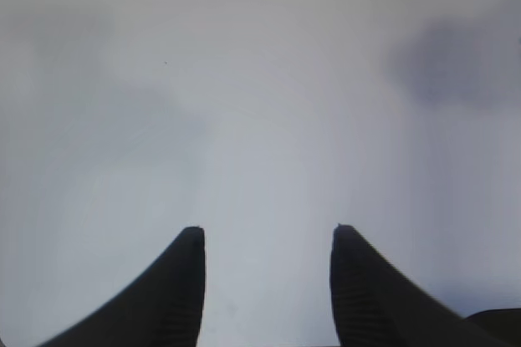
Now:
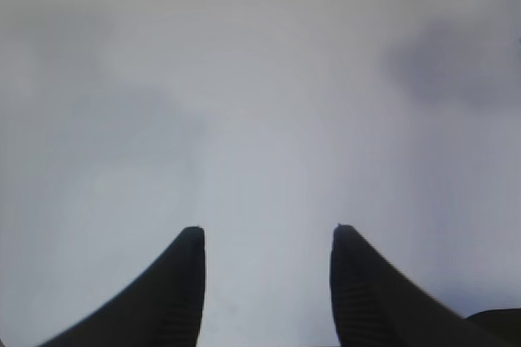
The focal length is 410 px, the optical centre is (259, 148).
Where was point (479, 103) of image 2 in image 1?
[479, 103]
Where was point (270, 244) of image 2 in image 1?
[270, 244]
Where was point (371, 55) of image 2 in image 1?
[371, 55]
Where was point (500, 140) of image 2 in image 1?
[500, 141]
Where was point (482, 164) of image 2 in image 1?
[481, 164]
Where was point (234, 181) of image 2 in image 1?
[234, 181]
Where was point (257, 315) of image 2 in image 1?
[257, 315]
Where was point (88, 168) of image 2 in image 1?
[87, 168]
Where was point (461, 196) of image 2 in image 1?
[460, 196]
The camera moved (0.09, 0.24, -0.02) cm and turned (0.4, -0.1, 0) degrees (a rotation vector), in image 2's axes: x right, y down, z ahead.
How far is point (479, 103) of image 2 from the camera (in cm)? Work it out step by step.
Match in image 1: (479, 103)
Lens distortion: small
Without the rotation = (479, 103) rotated by (-0.4, 0.1, 0) degrees = (480, 106)
Disparity in y = 106 - 103 = 3 px, too small to triangulate
Depth ≈ 33.5 cm
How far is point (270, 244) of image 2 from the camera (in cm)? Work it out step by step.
Match in image 1: (270, 244)
Lens distortion: small
Without the rotation = (270, 244) rotated by (-0.4, 0.1, 0) degrees = (271, 247)
Disparity in y = 247 - 244 = 3 px, too small to triangulate
Depth ≈ 35.6 cm
